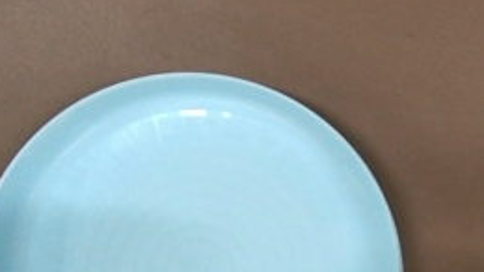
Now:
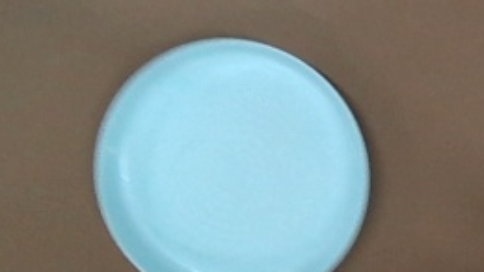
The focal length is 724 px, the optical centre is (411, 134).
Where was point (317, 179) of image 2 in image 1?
[317, 238]
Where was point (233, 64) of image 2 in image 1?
[135, 119]
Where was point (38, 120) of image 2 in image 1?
out of view
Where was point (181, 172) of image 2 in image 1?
out of view
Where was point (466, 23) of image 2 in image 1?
out of view
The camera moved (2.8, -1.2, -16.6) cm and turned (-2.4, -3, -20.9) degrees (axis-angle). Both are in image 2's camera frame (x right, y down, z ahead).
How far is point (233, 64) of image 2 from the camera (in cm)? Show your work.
In image 1: (135, 119)
Lens distortion: small
Corrected for the turn = (135, 119) rotated by (2.4, 3, 20.9) degrees = (204, 0)
Shift in y = 0 - 64 = -64 px
Pixels from centre = 0 - 134 = -134 px
Depth = (focal length * move down - pixels from centre * move ahead) / shift = (724 * (-1.2) - (-134) * (-16.6)) / (-64) = (-868.8 - 2224.4) / (-64) = -3093.2 / (-64) = 48.3 cm
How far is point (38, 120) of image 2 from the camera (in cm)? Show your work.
In image 1: out of view, so can't triangulate
Depth: about 50.5 cm
